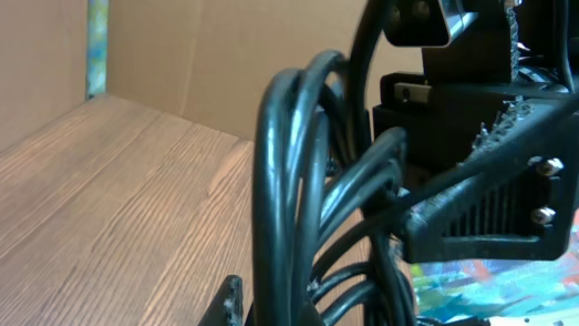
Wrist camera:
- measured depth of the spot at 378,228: 12.8 centimetres
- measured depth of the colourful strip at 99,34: 81.9 centimetres
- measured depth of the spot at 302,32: 78.1 centimetres
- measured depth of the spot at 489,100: 16.3 centimetres
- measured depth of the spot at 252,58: 82.4 centimetres
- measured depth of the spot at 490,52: 17.1 centimetres
